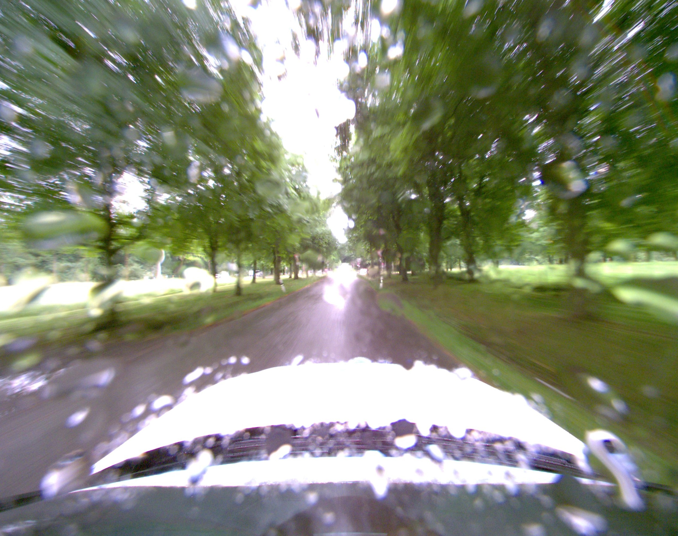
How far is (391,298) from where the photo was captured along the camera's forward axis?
12.0 metres

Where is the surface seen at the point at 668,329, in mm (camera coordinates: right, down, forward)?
(7156, 1359, 5586)

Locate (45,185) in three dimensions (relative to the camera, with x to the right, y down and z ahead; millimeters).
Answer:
(-5437, -1452, 4629)

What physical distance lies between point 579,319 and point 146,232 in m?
19.7

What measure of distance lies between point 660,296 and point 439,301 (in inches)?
297

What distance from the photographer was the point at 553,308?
857 cm

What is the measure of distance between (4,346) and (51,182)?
4776 millimetres

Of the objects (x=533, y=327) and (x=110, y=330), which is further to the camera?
(x=110, y=330)

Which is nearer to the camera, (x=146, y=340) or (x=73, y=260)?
(x=146, y=340)

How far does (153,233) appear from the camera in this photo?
709 inches

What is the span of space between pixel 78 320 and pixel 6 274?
284ft

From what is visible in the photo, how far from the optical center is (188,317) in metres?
9.57

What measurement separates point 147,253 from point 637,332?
81.0 feet

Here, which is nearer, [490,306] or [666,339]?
[666,339]

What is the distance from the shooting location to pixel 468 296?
1242cm

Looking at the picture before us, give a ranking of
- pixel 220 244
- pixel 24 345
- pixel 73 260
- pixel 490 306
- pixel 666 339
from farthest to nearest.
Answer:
pixel 73 260, pixel 220 244, pixel 490 306, pixel 24 345, pixel 666 339

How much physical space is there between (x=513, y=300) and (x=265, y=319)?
1006 cm

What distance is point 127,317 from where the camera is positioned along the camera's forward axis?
821cm

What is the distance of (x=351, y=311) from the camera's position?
29.8 feet

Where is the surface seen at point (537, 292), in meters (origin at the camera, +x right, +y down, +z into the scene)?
(10.39, 1.38, 13.60)

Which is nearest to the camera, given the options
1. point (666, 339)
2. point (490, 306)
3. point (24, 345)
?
point (666, 339)

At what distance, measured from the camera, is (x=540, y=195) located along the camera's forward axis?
18.5 m

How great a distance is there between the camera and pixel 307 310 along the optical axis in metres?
9.42
